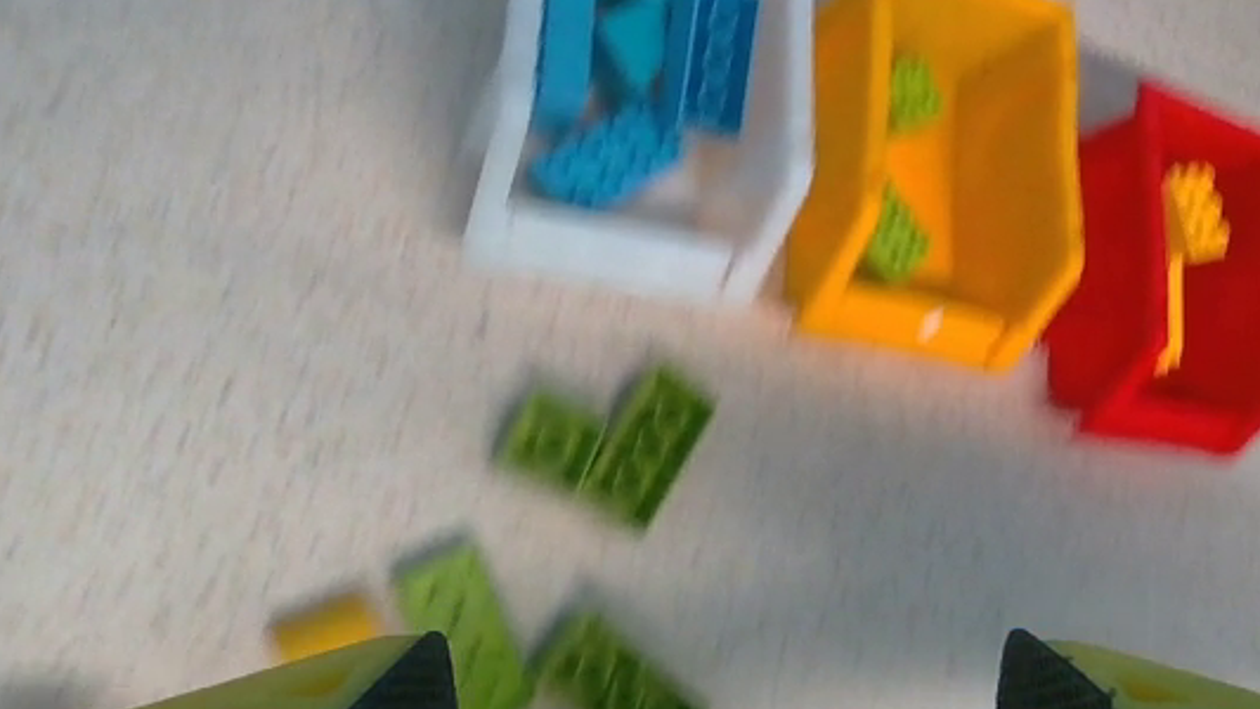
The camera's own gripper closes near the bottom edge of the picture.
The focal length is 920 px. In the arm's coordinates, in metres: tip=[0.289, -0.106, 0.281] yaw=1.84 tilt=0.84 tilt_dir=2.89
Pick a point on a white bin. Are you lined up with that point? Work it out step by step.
White bin: at (611, 254)
Going straight down, the gripper lands at: (366, 591)
Gap right in the picture ≈ 0.073 m
Gap up in the picture ≈ 0.126 m
Picture right, in the arm's axes = (cos(yaw), sin(yaw)) = (cos(1.84), sin(1.84)) = (-0.266, 0.964)
Picture up, in the arm's axes = (-sin(yaw), cos(yaw)) = (-0.964, -0.266)
Move = gap right * picture right + gap up * picture up = 0.073 * (-0.266, 0.964) + 0.126 * (-0.964, -0.266) = (-0.141, 0.037) m
New position = tip + move = (0.289, -0.106) + (-0.141, 0.037) = (0.148, -0.069) m
Distance to move = sqrt((-0.141)^2 + 0.037^2) = 0.146 m
Lined up (within 0.02 m)? 0.146 >= 0.02, so no
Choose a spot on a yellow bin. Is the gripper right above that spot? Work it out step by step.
Yellow bin: at (1029, 161)
Going straight down, the gripper lands at: (366, 591)
Gap right in the picture ≈ 0.276 m
Gap up in the picture ≈ 0.200 m
Picture right, in the arm's axes = (cos(yaw), sin(yaw)) = (cos(1.84), sin(1.84)) = (-0.266, 0.964)
Picture up, in the arm's axes = (-sin(yaw), cos(yaw)) = (-0.964, -0.266)
Move = gap right * picture right + gap up * picture up = 0.276 * (-0.266, 0.964) + 0.200 * (-0.964, -0.266) = (-0.266, 0.213) m
New position = tip + move = (0.289, -0.106) + (-0.266, 0.213) = (0.023, 0.107) m
Distance to move = sqrt((-0.266)^2 + 0.213^2) = 0.341 m
Lined up (within 0.02 m)? 0.341 >= 0.02, so no
